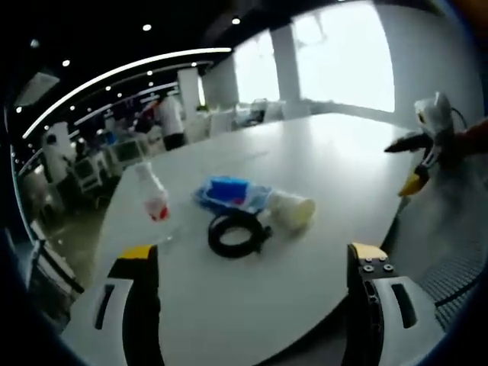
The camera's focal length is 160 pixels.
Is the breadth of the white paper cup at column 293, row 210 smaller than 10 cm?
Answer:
yes
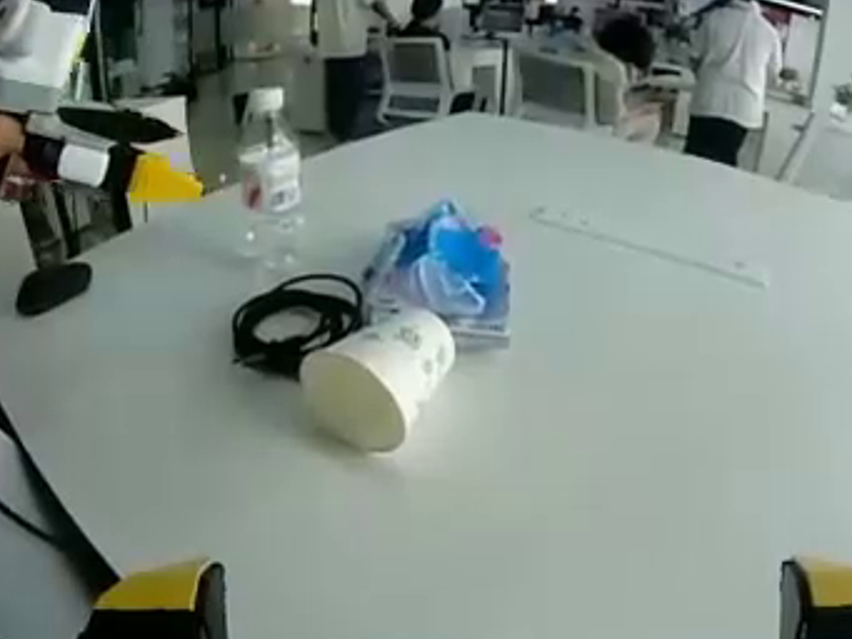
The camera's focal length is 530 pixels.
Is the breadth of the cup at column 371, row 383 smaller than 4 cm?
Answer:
no
